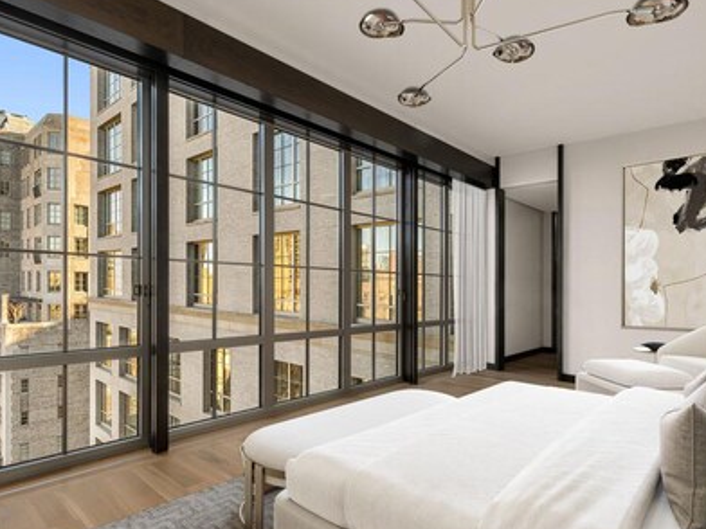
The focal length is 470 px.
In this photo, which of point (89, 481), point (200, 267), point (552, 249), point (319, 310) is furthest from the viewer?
point (552, 249)

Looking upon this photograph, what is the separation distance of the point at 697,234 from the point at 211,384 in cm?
471

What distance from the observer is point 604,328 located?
5087mm

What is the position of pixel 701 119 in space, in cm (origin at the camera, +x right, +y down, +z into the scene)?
(346, -142, 457)

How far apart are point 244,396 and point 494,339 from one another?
3563 millimetres

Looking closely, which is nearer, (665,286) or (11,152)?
(11,152)

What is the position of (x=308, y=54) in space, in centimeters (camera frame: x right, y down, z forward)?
(-31, -155, 370)

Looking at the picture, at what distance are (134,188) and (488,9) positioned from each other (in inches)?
99.3

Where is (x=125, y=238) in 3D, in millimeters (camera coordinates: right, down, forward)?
(-1466, -154, 3222)

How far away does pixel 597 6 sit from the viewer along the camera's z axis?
2886 mm

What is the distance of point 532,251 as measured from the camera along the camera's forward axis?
7.55 meters

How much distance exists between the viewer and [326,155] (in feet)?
15.2

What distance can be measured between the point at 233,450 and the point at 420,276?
3126 millimetres

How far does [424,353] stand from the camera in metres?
5.59

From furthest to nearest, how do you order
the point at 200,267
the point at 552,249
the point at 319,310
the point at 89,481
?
the point at 552,249 → the point at 319,310 → the point at 200,267 → the point at 89,481

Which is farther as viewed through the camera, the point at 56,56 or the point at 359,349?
the point at 359,349

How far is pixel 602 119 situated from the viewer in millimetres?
4714

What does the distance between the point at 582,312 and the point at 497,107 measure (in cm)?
253

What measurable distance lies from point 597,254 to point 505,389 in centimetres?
346

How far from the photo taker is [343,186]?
4715 mm

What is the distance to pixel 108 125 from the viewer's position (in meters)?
3.20

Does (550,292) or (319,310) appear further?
(550,292)

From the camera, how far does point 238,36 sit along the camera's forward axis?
342 cm
